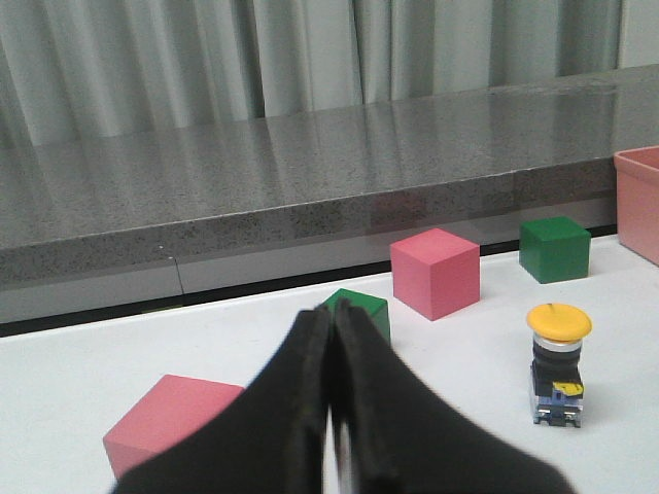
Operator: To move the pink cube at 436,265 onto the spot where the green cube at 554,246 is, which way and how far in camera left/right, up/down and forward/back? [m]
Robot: Right: 0.123 m, up: 0.015 m, forward: 0.043 m.
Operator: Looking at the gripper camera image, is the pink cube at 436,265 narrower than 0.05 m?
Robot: No.
